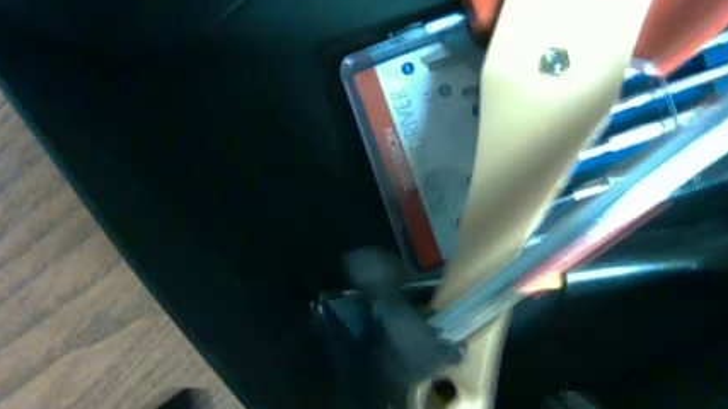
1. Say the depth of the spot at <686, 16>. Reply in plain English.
Roughly 135 mm.
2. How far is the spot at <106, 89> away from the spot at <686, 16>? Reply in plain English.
Somewhere around 152 mm.
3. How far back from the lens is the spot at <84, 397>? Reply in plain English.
Close to 195 mm.
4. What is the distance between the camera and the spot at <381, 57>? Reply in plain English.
171 mm.
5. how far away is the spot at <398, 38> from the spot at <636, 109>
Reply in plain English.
Best guess: 73 mm.
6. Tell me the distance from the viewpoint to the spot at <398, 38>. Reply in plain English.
Depth: 171 mm.
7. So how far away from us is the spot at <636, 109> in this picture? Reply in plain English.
Maybe 159 mm.
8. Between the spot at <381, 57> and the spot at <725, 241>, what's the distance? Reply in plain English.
114 mm
